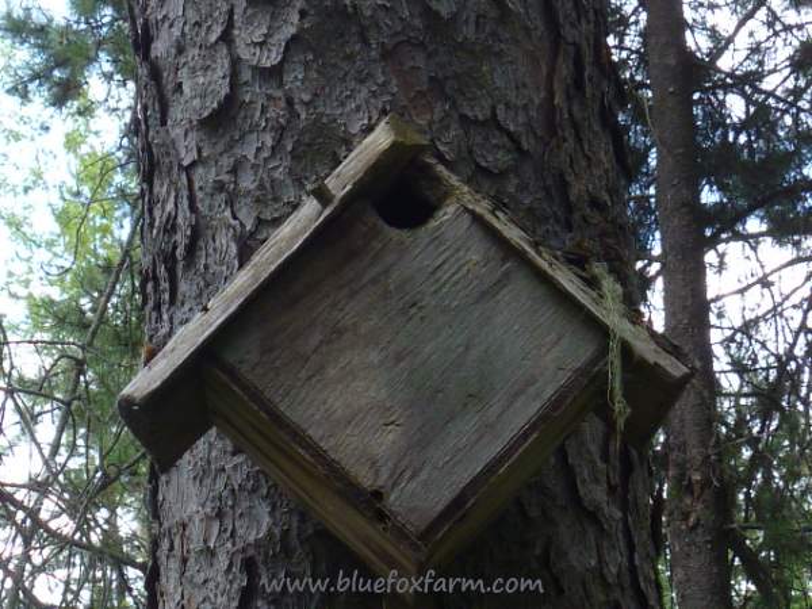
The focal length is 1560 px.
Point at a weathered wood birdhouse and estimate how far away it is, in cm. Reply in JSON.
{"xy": [395, 357], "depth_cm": 94.5}
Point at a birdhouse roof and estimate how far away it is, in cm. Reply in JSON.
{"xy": [306, 230], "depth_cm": 95.7}
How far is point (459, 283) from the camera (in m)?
0.962
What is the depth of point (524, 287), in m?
0.961
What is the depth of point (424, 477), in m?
0.909
